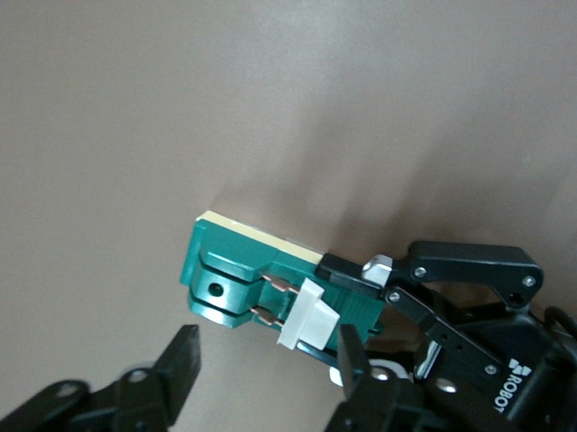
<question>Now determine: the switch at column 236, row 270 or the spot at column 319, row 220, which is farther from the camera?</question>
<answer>The spot at column 319, row 220</answer>
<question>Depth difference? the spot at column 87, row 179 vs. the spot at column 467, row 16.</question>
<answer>5.9 centimetres</answer>
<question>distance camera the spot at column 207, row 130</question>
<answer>21.0 centimetres</answer>
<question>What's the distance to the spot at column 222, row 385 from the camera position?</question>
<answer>26.0 centimetres</answer>
